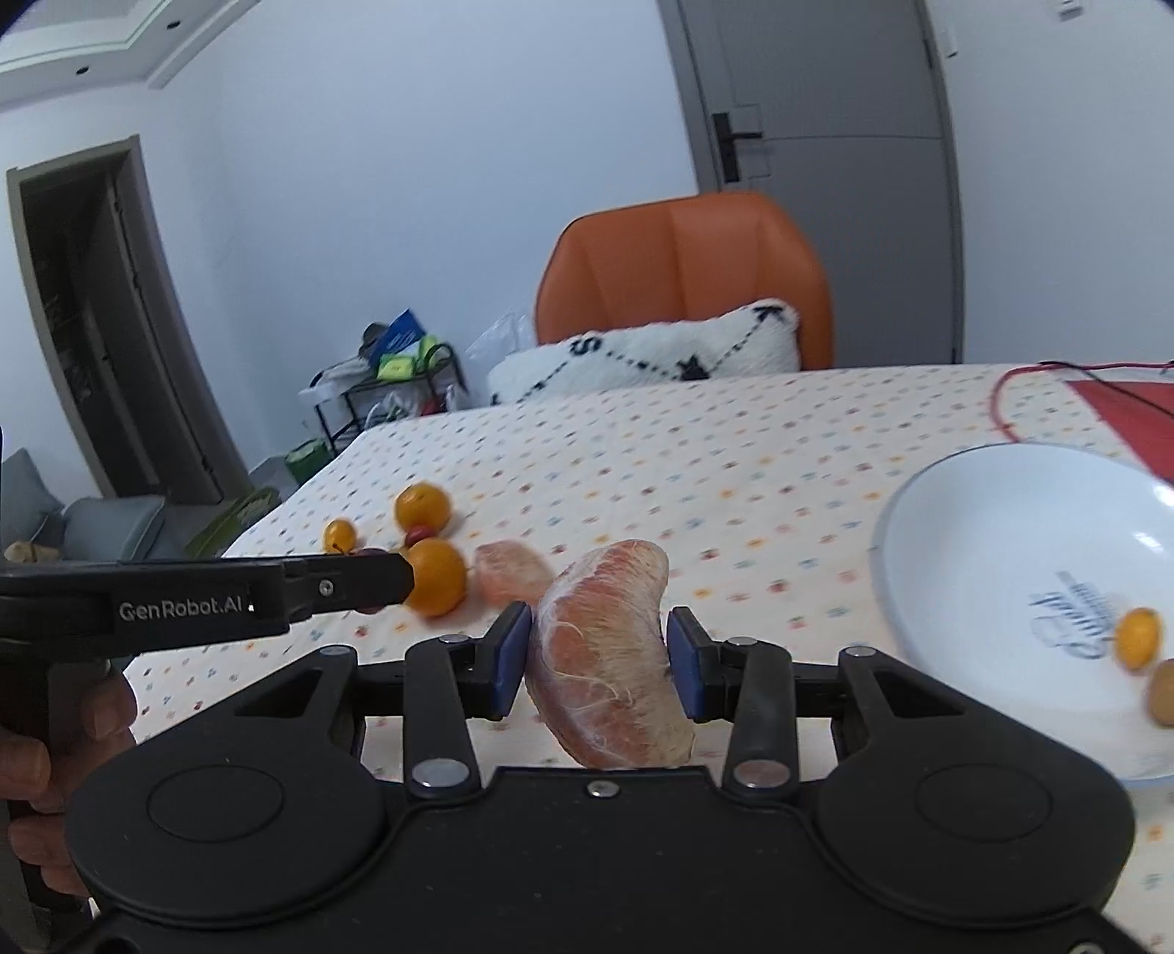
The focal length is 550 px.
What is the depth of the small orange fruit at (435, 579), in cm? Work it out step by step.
Actual size ~ 4.1 cm
Edge pixels: (434, 616), (437, 538)
Size in pixels = sqrt((437 - 434)**2 + (616 - 538)**2) = 78 px
Distance from the camera = focal length * actual size / size in pixels = 550 * 4.1 / 78 = 28.9 cm
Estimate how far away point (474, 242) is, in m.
1.818
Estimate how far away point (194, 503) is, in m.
2.590
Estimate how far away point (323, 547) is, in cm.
35.7
